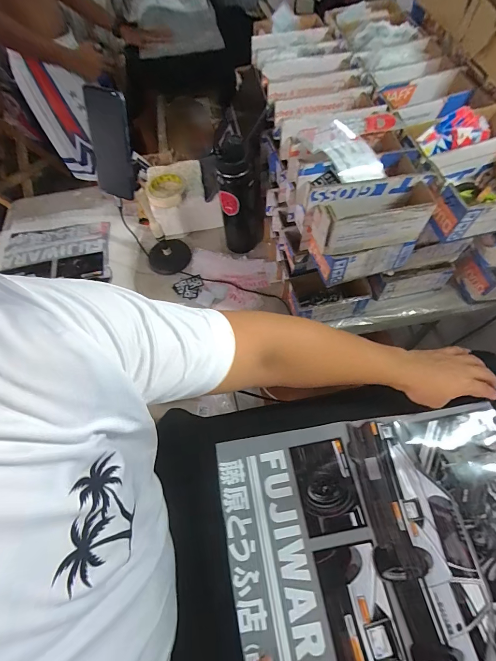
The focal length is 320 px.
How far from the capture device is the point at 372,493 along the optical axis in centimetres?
45.0

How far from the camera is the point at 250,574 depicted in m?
0.414

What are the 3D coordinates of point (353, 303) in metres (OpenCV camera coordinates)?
(0.220, -0.057, 0.679)

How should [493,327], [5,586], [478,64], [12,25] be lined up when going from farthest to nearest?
[12,25], [493,327], [478,64], [5,586]

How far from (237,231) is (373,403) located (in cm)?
56.7

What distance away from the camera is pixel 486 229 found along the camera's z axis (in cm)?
50.6

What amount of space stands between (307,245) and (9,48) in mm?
1257

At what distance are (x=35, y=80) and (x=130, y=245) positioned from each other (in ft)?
2.701

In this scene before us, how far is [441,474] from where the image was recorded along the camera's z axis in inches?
17.94

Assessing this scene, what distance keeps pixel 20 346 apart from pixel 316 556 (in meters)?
0.430

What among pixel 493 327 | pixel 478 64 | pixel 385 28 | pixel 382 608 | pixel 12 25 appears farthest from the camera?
pixel 12 25

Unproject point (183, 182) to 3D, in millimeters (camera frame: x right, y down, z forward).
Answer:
(-161, -371, 814)

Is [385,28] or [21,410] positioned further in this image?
[385,28]

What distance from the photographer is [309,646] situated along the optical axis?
380mm

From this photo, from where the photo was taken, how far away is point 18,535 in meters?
0.169

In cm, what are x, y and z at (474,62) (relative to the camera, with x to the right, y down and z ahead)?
(39.9, -47.2, 57.1)

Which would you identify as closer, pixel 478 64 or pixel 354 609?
pixel 354 609

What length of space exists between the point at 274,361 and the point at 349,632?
0.339 m

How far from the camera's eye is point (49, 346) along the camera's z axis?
18.4 cm

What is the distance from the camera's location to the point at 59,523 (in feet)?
0.623

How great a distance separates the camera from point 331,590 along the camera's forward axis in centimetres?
40.2

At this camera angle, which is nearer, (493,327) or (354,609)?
(354,609)

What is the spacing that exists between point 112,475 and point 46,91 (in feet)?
4.867
